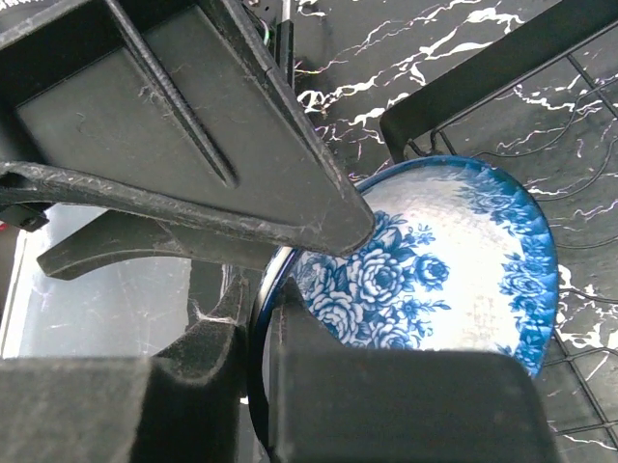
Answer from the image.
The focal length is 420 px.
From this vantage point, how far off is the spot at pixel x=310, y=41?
~44.6 cm
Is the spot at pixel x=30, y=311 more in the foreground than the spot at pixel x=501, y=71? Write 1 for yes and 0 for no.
0
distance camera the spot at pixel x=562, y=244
~27.8 cm
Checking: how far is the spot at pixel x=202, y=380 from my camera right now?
~4.4 cm
